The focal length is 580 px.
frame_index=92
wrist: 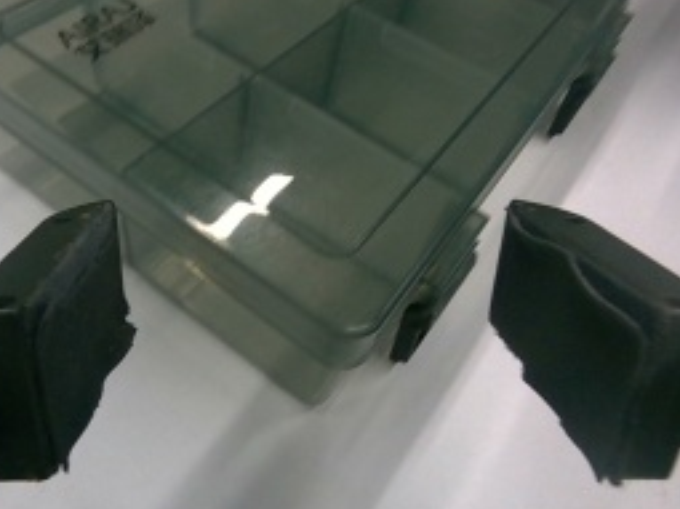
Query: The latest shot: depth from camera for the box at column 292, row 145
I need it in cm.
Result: 13.9
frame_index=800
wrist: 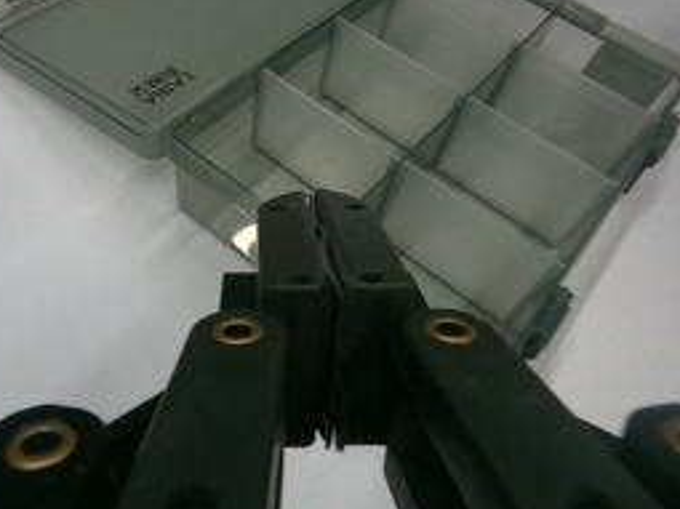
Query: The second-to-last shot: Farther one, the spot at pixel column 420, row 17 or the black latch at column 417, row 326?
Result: spot at pixel column 420, row 17
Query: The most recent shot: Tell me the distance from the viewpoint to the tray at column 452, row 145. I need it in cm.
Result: 25.0
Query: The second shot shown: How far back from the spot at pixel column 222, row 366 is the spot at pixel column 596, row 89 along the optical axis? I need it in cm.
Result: 18.4
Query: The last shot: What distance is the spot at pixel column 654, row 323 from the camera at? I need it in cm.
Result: 24.5
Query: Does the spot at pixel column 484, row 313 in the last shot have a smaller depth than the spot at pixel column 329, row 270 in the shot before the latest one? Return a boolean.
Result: false
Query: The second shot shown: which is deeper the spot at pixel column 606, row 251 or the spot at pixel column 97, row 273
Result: spot at pixel column 606, row 251
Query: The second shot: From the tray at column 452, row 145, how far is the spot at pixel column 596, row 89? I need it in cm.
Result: 6.3
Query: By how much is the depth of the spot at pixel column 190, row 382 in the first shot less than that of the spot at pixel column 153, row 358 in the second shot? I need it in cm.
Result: 4.6
